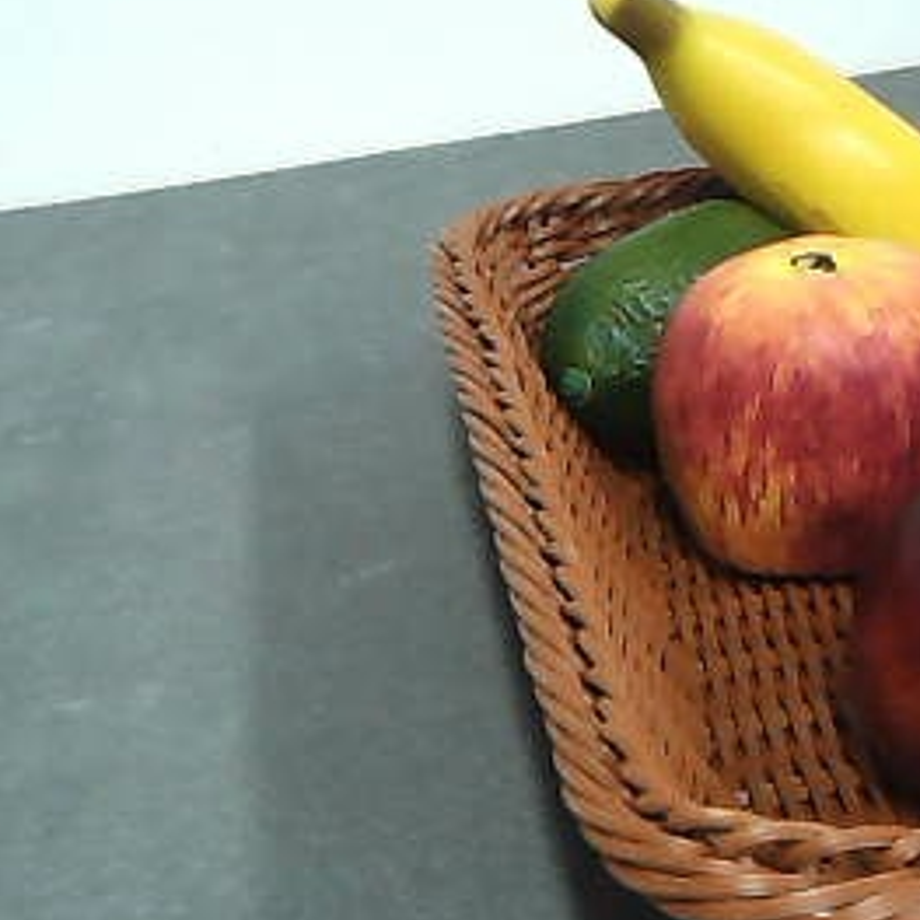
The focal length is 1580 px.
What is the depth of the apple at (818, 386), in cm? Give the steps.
Real size: about 7.2 cm
Edge pixels: (818, 236), (818, 571)
Size in the image = 571 - 236 = 335 px
Distance from the camera = focal length * real size / size in the image = 1580 * 7.2 / 335 = 34.0 cm
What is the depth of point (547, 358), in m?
0.39
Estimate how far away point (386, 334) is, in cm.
53.4
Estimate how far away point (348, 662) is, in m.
0.37
